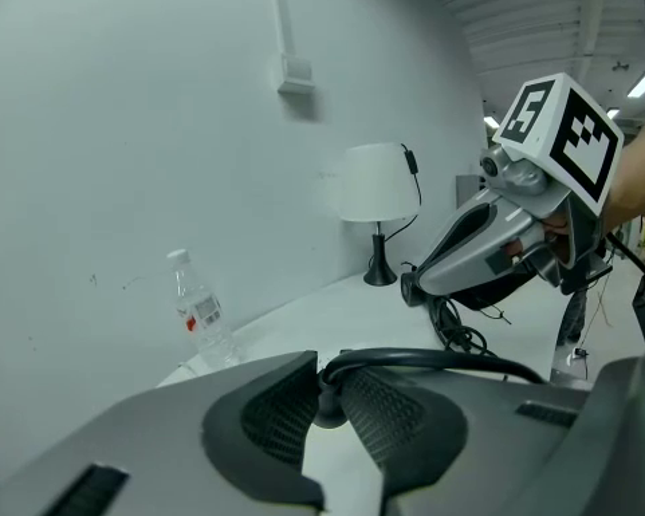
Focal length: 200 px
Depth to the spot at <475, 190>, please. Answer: about 953 millimeters
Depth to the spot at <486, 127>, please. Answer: about 1339 millimeters
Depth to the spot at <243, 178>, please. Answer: about 418 millimeters
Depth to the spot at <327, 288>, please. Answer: about 585 millimeters
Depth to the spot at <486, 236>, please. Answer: about 115 millimeters
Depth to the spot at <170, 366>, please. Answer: about 381 millimeters
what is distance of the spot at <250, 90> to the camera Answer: about 375 millimeters
